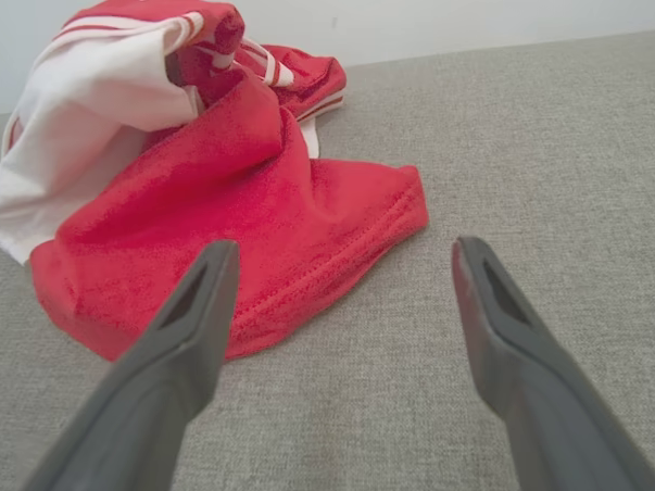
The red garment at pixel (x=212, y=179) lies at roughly 23.7 cm from the camera.
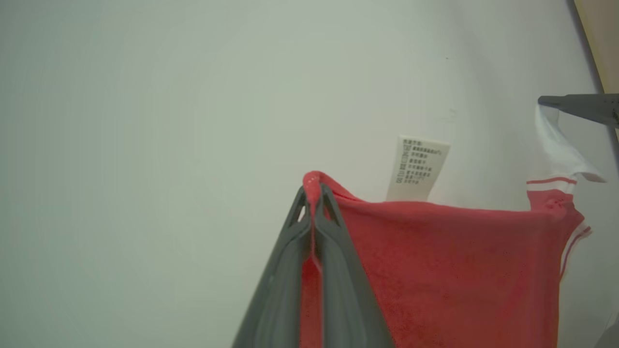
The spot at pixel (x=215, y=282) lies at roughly 27.2 cm from the camera.
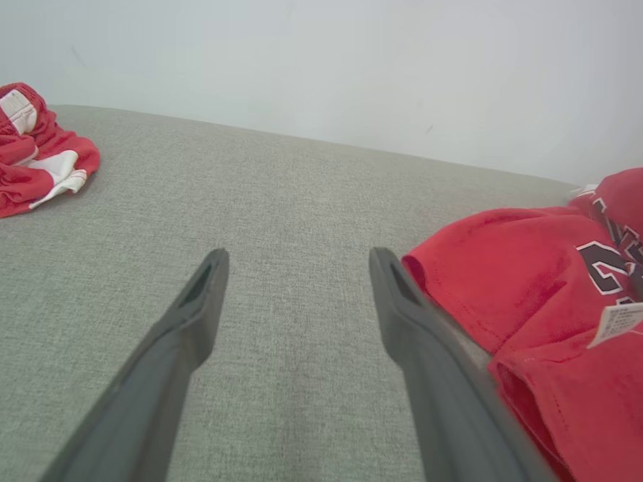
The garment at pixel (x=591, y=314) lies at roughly 23.8 cm from the camera.
